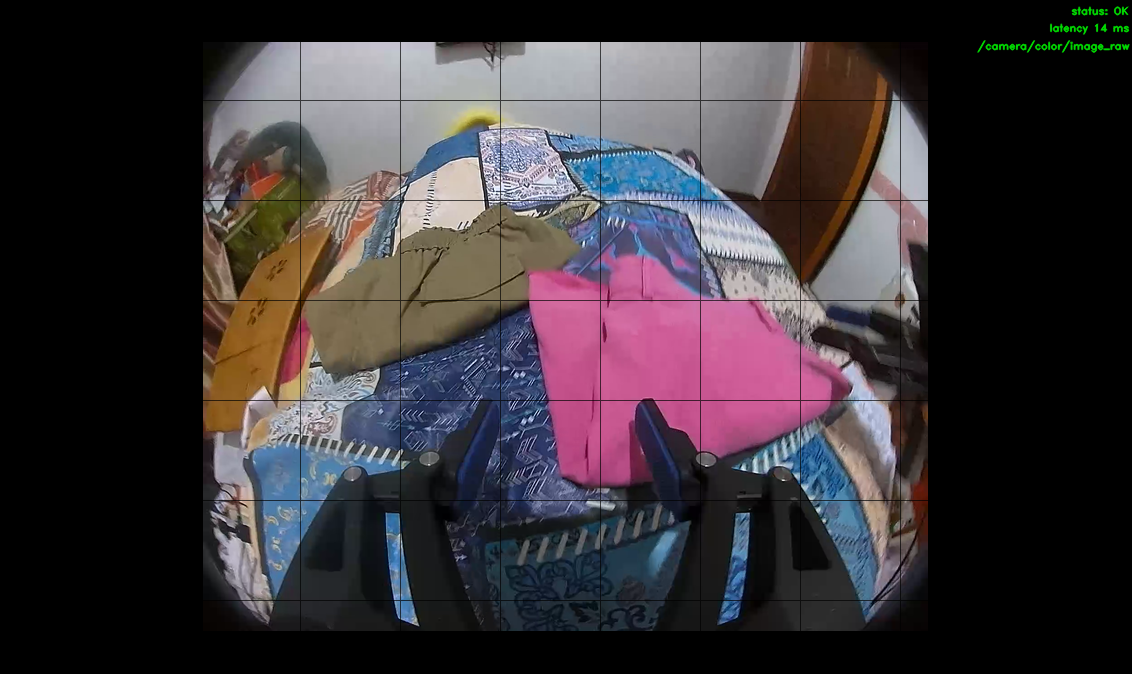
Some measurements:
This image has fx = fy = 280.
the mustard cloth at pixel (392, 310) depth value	25.1 centimetres
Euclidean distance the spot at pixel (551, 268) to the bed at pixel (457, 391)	14.2 centimetres
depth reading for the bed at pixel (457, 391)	19.9 centimetres
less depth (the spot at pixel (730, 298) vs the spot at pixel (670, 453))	the spot at pixel (670, 453)
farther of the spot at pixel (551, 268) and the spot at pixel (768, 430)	the spot at pixel (551, 268)
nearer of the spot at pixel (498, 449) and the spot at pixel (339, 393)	the spot at pixel (498, 449)
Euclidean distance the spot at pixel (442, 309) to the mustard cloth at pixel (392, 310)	6.0 centimetres
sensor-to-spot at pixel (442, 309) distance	25.8 centimetres
